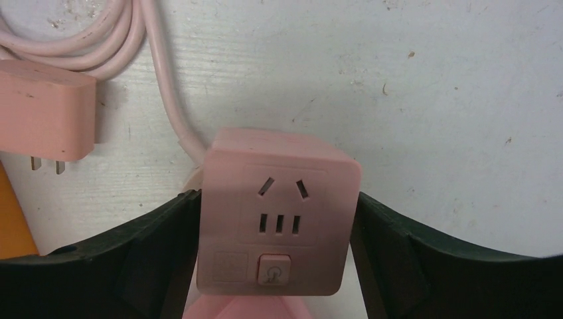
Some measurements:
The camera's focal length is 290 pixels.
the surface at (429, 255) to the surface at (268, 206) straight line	55 millimetres
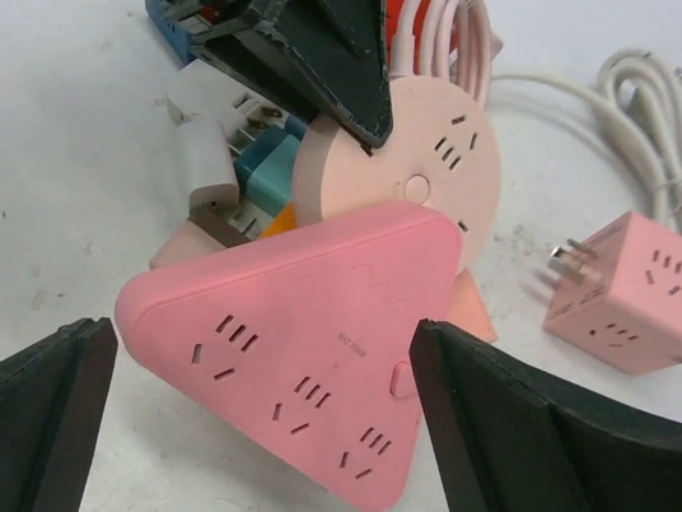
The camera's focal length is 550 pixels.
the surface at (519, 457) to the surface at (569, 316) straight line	246 millimetres
